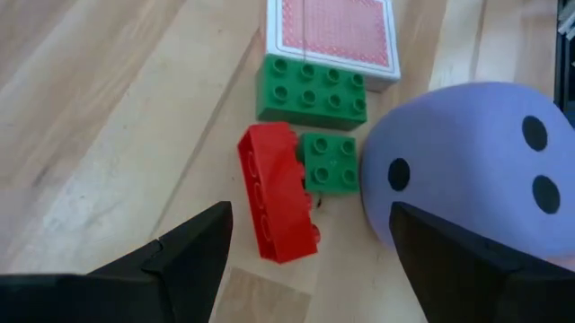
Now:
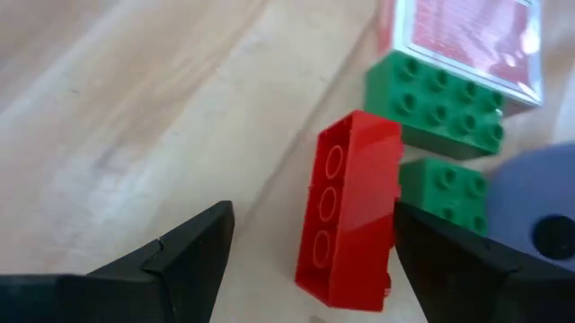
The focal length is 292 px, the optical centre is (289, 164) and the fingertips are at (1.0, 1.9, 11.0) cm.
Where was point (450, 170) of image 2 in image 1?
[322, 140]
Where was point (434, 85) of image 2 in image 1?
[302, 76]
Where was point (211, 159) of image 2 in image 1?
[134, 160]
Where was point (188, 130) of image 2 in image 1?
[111, 140]
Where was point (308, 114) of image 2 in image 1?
[210, 116]
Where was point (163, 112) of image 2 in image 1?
[87, 130]
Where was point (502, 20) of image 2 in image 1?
[359, 17]
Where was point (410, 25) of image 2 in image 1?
[280, 31]
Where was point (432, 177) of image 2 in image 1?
[309, 147]
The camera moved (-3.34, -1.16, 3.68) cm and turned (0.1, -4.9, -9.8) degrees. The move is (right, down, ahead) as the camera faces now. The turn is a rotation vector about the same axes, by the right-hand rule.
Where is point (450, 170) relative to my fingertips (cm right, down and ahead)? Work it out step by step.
Match in image 1: (322, 140)
Lens distortion: small
Without the rotation = (322, 140) rotated by (-0.1, 4.9, 9.8) degrees = (351, 148)
Parallax in x = 351 - 450 = -99 px
Pixels from centre = 351 - 289 = 62 px
Depth = (focal length * move right - pixels from centre * move ahead) / parallax = (292 * (-3.34) - 62 * 3.68) / (-99) = (-975.28 - 228.16) / (-99) = -1203.44 / (-99) = 12.2 cm
Right of the camera = (x - centre x) * depth / focal length = (450 - 289) * 12.2 / 292 = 6.7 cm
Down from the camera = (y - centre y) * depth / focal length = (170 - 164) * 12.2 / 292 = 0.3 cm
From the fingertips = (right, down, depth) - fingertips = (6.7, 0.3, 12.2) - (1.0, 1.9, 11.0) = (5.7, -1.6, 1.2) cm
Between the fingers? no
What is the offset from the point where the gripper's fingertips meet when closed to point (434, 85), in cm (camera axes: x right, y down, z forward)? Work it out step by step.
Match in image 1: (302, 76)
Lens distortion: small
Without the rotation = (302, 76) rotated by (-0.1, 4.9, 9.8) degrees = (342, 81)
Parallax in x = 342 - 434 = -92 px
Pixels from centre = 342 - 289 = 53 px
Depth = (focal length * move right - pixels from centre * move ahead) / parallax = (292 * (-3.34) - 53 * 3.68) / (-92) = (-975.28 - 195.04) / (-92) = -1170.32 / (-92) = 12.7 cm
Right of the camera = (x - centre x) * depth / focal length = (434 - 289) * 12.7 / 292 = 6.3 cm
Down from the camera = (y - centre y) * depth / focal length = (85 - 164) * 12.7 / 292 = -3.4 cm
From the fingertips = (right, down, depth) - fingertips = (6.3, -3.4, 12.7) - (1.0, 1.9, 11.0) = (5.3, -5.3, 1.7) cm
Between the fingers? no
